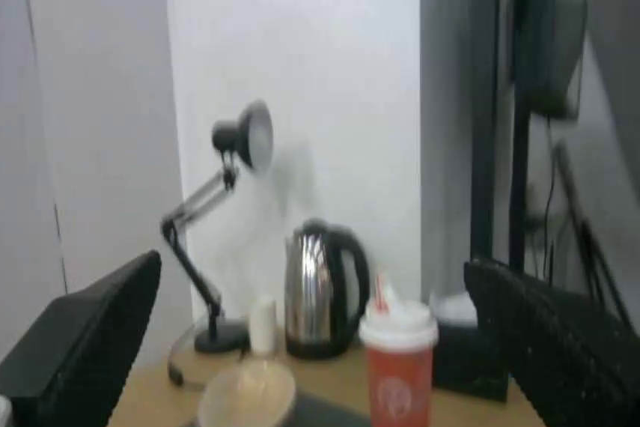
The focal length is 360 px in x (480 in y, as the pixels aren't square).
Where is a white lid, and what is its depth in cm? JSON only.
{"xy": [397, 326], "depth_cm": 40.7}
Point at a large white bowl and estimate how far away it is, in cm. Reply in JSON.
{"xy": [249, 399], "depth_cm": 64.0}
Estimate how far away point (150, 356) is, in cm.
131.4
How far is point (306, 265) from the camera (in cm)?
84.6
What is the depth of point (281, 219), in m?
1.05
